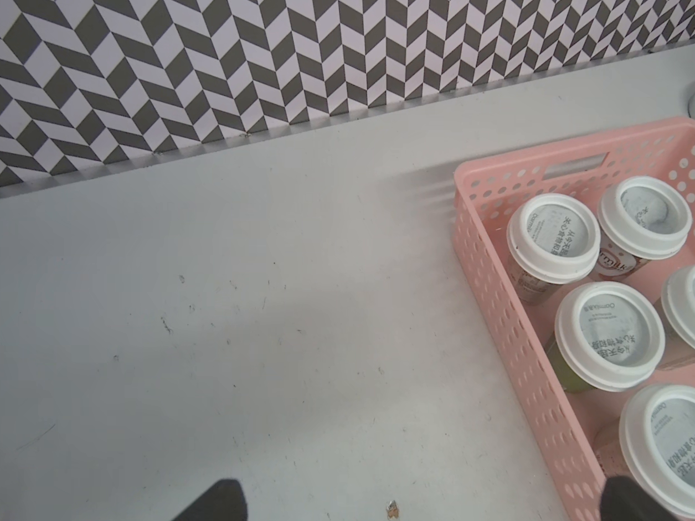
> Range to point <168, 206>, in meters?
0.409m
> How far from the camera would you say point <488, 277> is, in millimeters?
287mm
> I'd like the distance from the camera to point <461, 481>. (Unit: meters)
0.260m
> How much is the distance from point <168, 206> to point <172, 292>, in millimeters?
93mm
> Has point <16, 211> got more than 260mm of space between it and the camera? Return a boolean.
True
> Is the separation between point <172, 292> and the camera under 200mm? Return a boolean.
False
